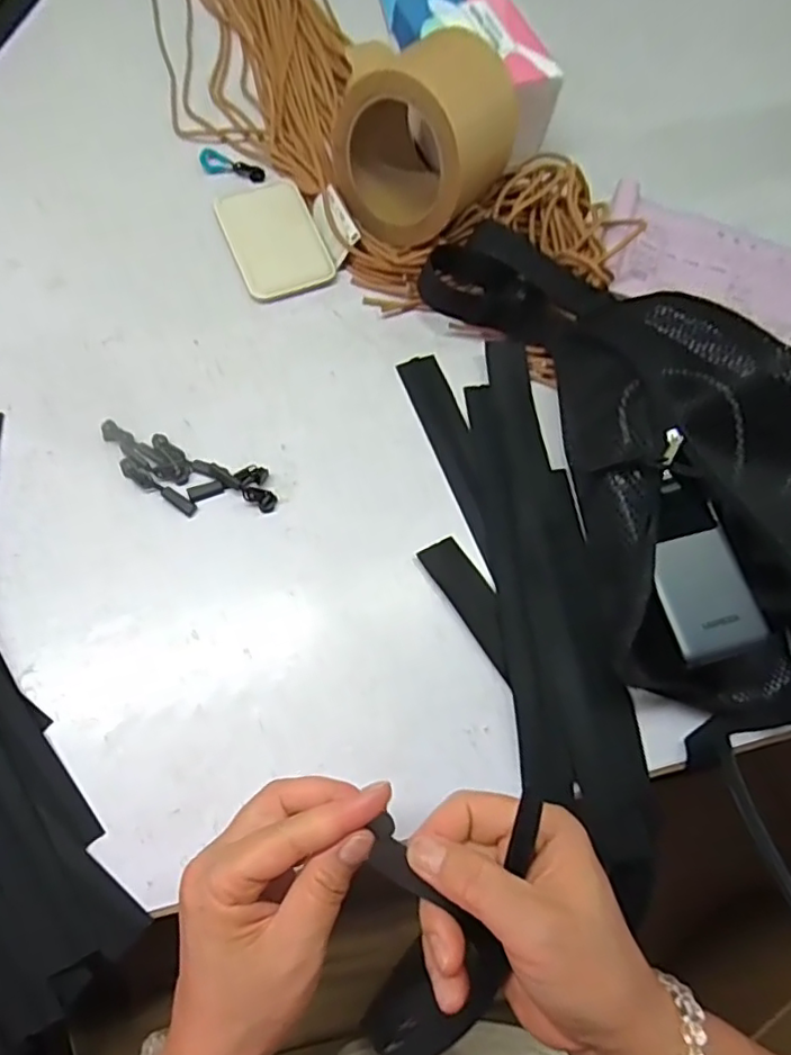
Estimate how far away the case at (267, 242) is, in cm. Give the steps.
Edge pixels: (253, 187), (299, 294)
Actual span ~ 9.0 cm
Apparent span = sqrt((299 - 253)**2 + (294 - 187)**2) = 116 px
Focal length ~ 640 px
Distance from the camera = focal length * actual span / apparent span = 640 * 9.0 / 116 = 49.7 cm
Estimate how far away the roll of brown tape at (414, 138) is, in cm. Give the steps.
Edge pixels: (429, 33), (429, 242)
Actual span ~ 14.9 cm
Apparent span = 242 - 33 = 209 px
Distance from the camera = focal length * actual span / apparent span = 640 * 14.9 / 209 = 45.6 cm
